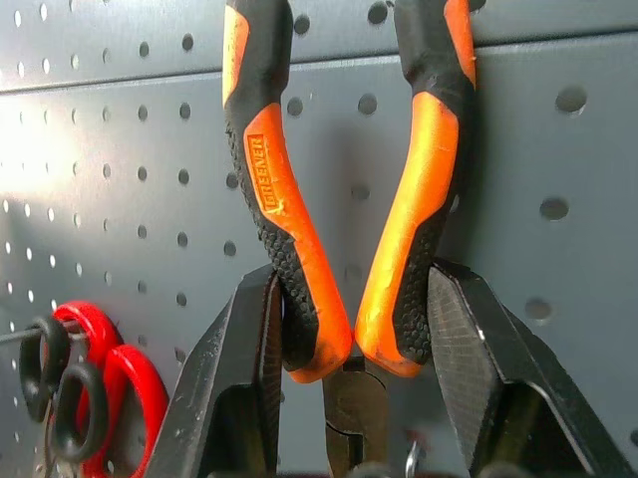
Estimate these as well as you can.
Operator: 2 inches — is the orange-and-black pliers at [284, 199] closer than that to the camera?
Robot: nope
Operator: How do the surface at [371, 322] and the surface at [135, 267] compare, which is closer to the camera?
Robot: the surface at [371, 322]
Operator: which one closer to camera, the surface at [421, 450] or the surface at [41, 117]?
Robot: the surface at [421, 450]
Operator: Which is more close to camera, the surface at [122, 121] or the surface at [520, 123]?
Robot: the surface at [520, 123]
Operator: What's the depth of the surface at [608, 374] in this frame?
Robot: about 3.8 inches
